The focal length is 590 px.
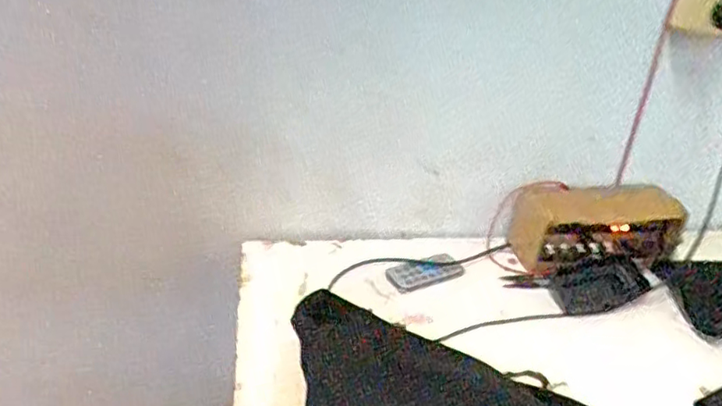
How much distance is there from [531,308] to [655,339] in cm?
11.8

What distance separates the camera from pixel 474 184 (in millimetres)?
684

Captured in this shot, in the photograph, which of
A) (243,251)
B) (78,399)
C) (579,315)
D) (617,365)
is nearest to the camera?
(78,399)

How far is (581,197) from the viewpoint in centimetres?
67.9

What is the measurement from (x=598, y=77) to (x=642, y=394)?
0.316 metres

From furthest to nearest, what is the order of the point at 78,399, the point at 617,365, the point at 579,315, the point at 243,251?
the point at 243,251
the point at 579,315
the point at 617,365
the point at 78,399

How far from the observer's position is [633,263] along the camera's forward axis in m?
0.644

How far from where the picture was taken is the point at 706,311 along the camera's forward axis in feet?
1.938

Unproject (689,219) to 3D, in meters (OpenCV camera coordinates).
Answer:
(0.355, 0.018, 0.641)

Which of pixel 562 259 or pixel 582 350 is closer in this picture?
pixel 582 350

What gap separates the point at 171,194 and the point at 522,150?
14.85 inches

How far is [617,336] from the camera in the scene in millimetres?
569

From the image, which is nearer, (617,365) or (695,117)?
(617,365)

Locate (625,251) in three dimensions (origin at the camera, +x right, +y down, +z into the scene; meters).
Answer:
(0.290, 0.053, 0.649)

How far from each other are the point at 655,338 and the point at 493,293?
15.7 centimetres

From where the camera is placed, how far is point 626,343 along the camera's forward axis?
562 millimetres

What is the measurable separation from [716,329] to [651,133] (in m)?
0.217

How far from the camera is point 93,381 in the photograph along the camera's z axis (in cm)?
39.7

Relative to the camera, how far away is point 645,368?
53.4 cm

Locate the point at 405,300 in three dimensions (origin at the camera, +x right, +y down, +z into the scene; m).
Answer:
(0.046, 0.101, 0.613)

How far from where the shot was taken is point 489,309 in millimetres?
590

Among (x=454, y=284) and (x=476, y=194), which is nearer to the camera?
(x=454, y=284)

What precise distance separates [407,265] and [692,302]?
290 mm
